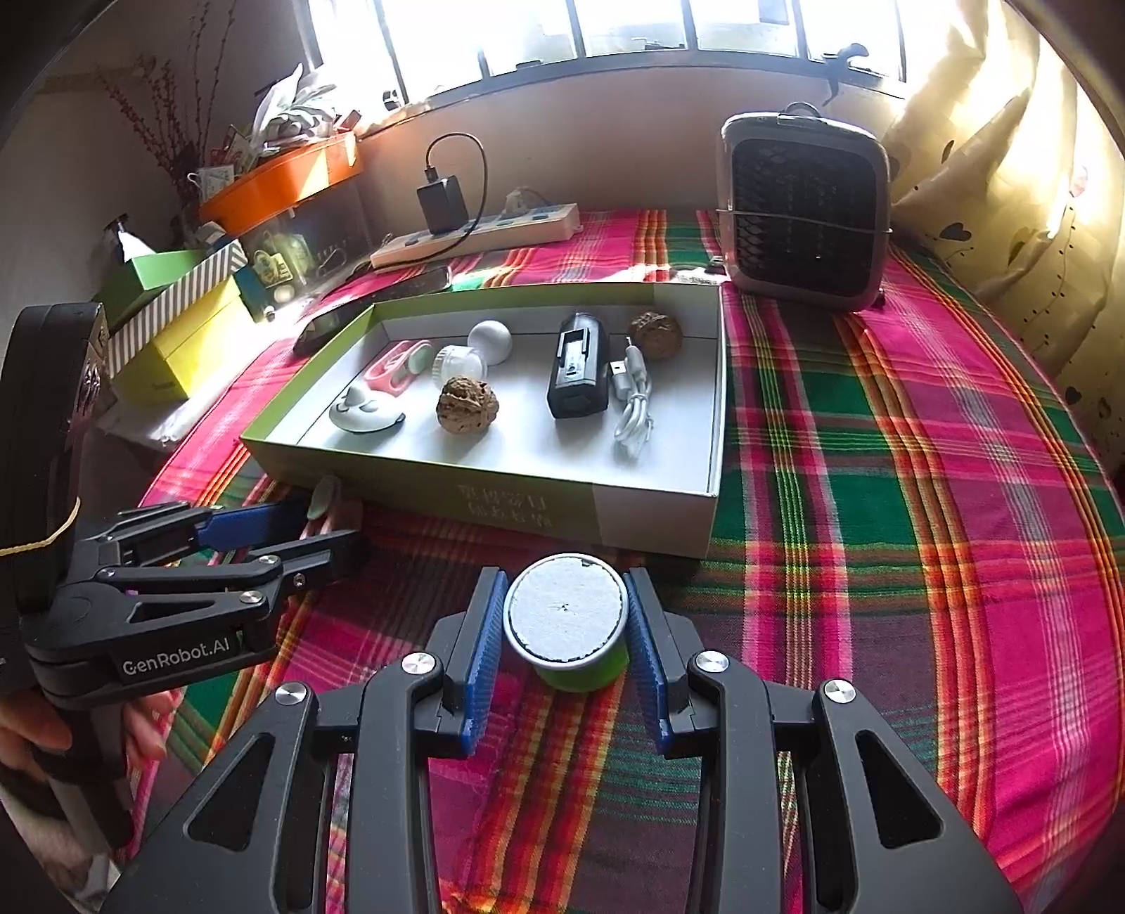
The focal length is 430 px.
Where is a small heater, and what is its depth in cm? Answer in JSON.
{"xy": [802, 182], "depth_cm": 18.6}
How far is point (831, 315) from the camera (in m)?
0.235
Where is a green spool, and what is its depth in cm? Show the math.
Position in the image: (568, 604)
Edges: (504, 623), (625, 622)
Span in pixels = sqrt((625 - 504)**2 + (623 - 622)**2) = 121 px
Real span ~ 3.0 cm
Depth = focal length * real span / span in pixels = 430 * 3.0 / 121 = 10.7 cm
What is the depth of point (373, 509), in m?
0.191
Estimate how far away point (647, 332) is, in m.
0.208
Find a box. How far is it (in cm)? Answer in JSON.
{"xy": [536, 486], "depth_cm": 13.8}
